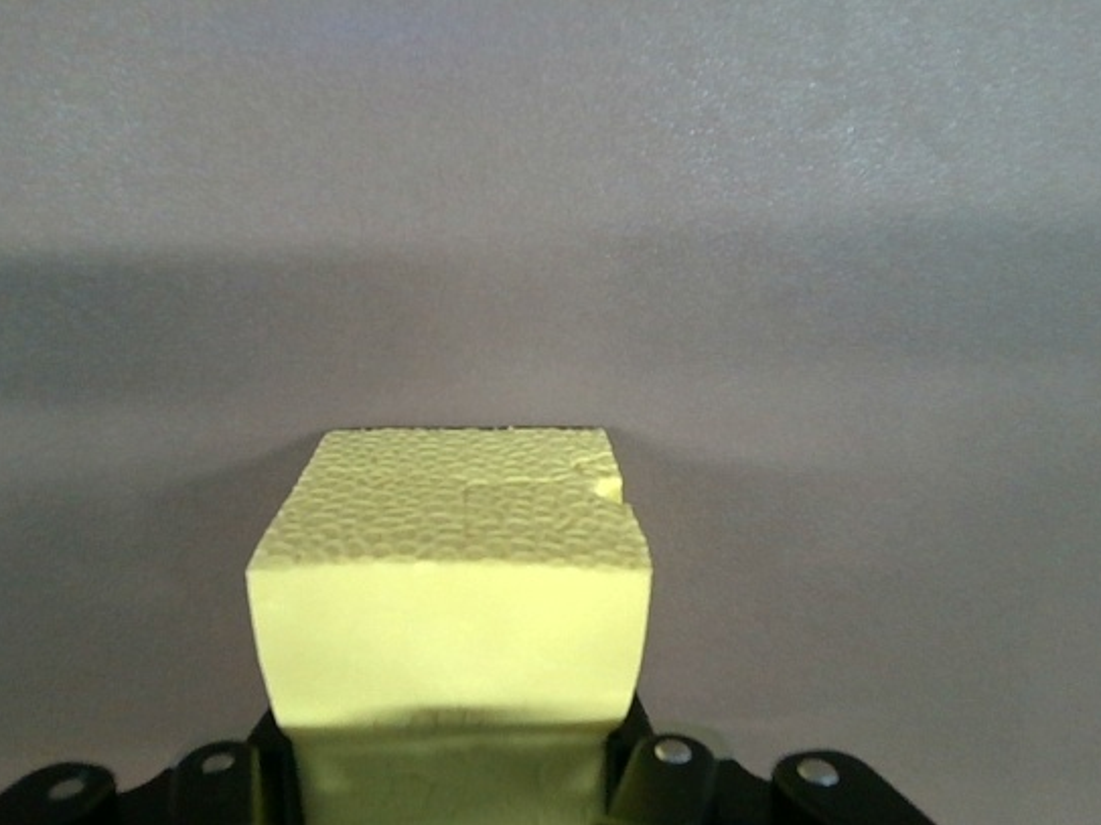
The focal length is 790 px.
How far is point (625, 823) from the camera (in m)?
0.09
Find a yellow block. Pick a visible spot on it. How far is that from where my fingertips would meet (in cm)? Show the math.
Where the fingertips would meet: at (464, 676), depth ≈ 16.4 cm
Yellow block: at (451, 580), depth ≈ 10.5 cm
Forward = object depth - fingertip depth = 10.5 - 16.4 = -5.9 cm
Right of the fingertips ≈ 0.2 cm
Down from the fingertips ≈ -3.4 cm
Distance = √(forward² + right² + down²) = √((-5.9)² + 0.2² + (-3.4)²) = 6.8 cm
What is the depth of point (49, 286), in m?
0.16
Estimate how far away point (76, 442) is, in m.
0.17
